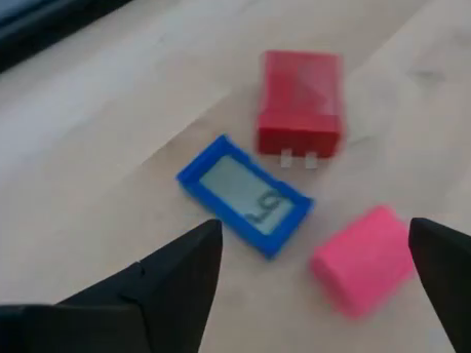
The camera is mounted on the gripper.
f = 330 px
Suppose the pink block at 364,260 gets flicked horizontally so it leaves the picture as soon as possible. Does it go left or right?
Right.
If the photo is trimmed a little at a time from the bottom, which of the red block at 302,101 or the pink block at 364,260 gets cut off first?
The pink block.
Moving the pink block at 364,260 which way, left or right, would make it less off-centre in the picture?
Left.
